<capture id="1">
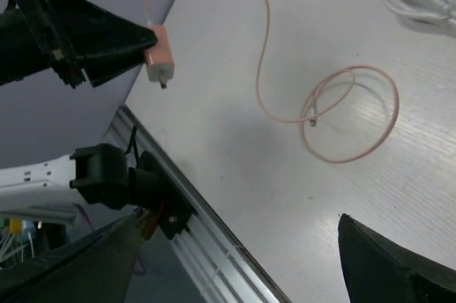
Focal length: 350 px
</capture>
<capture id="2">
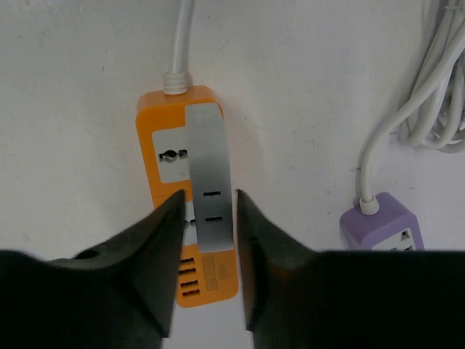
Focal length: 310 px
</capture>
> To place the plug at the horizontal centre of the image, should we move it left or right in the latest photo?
Left
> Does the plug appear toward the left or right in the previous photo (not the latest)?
Left
